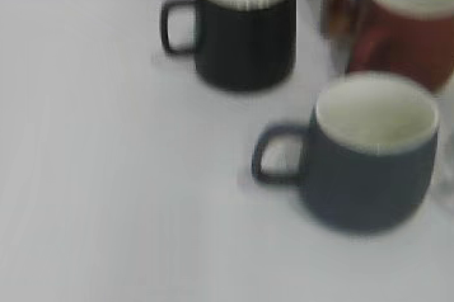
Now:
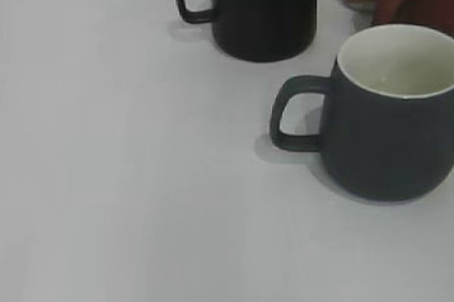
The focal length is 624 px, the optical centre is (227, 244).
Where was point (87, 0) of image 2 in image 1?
[71, 27]
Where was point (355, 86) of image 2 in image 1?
[332, 140]
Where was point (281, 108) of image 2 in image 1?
[262, 149]
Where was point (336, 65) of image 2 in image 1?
[314, 115]
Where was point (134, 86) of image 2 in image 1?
[119, 118]
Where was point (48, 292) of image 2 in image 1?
out of view
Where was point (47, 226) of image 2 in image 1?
[38, 261]
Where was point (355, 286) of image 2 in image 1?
out of view
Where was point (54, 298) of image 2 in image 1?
out of view
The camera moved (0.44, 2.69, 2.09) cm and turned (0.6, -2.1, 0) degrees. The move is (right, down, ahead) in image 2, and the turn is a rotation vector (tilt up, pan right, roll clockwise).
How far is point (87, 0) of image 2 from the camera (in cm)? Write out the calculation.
In image 1: (71, 27)
Lens distortion: small
Corrected for the turn = (71, 27) rotated by (-0.6, 2.1, 0) degrees = (96, 36)
Disparity in y = 36 - 0 = 36 px
Pixels from centre = 36 - 244 = -208 px
Depth = (focal length × move down - pixels from centre × move ahead) / disparity = (624 × 2.69 - (-208) × 2.09) / 36 = (1678.56 - (-434.72)) / 36 = 2113.28 / 36 = 58.7 cm
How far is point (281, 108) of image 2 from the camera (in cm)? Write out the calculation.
In image 1: (262, 149)
Lens distortion: small
Corrected for the turn = (262, 149) rotated by (-0.6, 2.1, 0) degrees = (285, 155)
Disparity in y = 155 - 108 = 47 px
Pixels from centre = 155 - 244 = -89 px
Depth = (focal length × move down - pixels from centre × move ahead) / disparity = (624 × 2.69 - (-89) × 2.09) / 47 = (1678.56 - (-186.01)) / 47 = 1864.57 / 47 = 39.7 cm
